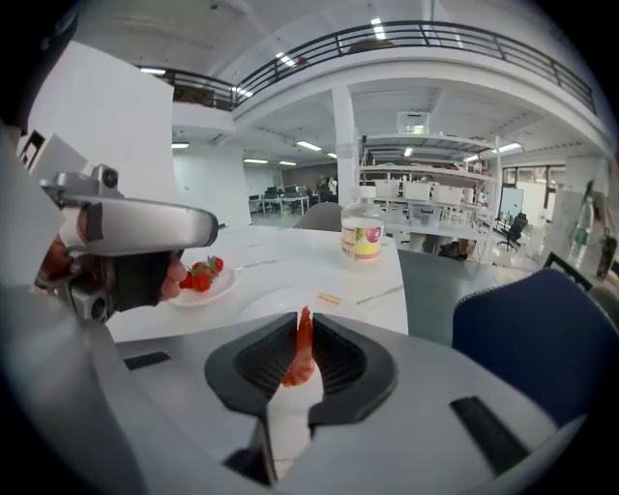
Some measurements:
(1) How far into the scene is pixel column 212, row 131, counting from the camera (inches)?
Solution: 90.8 in.
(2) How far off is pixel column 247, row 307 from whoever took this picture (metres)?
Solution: 0.179 m.
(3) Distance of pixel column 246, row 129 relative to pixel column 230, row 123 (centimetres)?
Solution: 43.7 cm.
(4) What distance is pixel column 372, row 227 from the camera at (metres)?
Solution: 0.213 m.
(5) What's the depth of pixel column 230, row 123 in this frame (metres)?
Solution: 2.379 m.
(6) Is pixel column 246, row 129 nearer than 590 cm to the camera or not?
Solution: Yes.
